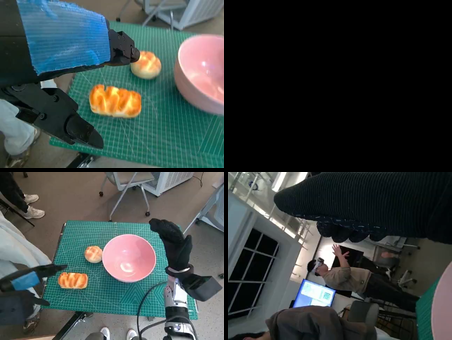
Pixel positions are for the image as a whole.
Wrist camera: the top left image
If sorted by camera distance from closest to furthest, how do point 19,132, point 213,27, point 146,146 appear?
1. point 146,146
2. point 19,132
3. point 213,27

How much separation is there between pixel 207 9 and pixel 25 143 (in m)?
2.00

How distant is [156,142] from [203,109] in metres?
0.11

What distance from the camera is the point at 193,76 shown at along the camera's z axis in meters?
0.34

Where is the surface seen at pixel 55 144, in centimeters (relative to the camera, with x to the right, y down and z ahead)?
(-10.7, 11.3, 26.1)

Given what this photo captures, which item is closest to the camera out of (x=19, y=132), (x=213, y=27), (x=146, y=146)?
(x=146, y=146)

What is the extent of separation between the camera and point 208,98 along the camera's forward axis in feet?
0.75

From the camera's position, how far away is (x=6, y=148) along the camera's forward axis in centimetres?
82.1

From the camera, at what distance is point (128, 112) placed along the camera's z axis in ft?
0.88

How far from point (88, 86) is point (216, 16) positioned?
6.516ft

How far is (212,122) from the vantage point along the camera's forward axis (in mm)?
299

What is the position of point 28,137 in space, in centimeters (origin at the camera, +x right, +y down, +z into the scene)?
(-50.2, 31.9, 82.1)

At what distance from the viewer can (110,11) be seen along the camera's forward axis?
5.422 feet

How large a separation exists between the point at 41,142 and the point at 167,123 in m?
0.92

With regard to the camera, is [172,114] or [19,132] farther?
[19,132]

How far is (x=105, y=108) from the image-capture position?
270 mm

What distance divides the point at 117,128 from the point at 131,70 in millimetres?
156

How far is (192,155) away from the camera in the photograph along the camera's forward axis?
262 millimetres

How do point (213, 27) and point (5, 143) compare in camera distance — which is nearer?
point (5, 143)

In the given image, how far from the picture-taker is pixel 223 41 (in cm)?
32.1

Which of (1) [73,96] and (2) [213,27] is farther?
(2) [213,27]

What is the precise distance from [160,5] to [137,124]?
1058 mm

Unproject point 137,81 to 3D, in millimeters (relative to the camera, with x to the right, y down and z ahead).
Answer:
(66, -9, 352)
